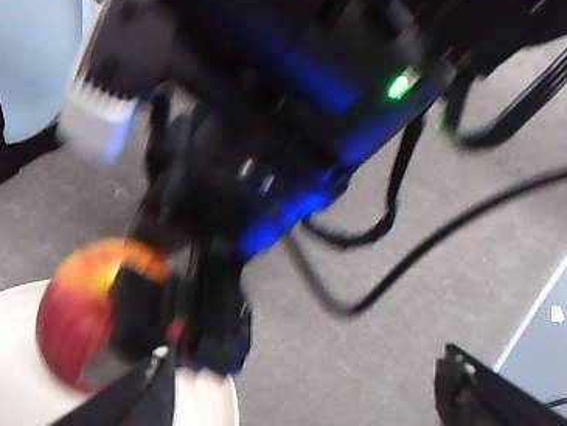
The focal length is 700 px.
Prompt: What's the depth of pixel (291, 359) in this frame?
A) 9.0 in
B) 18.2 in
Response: B

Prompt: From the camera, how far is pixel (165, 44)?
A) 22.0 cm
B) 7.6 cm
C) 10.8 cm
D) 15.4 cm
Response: A

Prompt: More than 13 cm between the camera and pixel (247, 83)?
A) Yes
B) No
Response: A

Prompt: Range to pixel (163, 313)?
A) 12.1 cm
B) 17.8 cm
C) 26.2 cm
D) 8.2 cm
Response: C

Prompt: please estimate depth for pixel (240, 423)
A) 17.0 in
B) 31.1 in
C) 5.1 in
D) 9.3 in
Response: A

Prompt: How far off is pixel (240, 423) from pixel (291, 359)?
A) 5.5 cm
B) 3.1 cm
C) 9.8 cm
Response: A

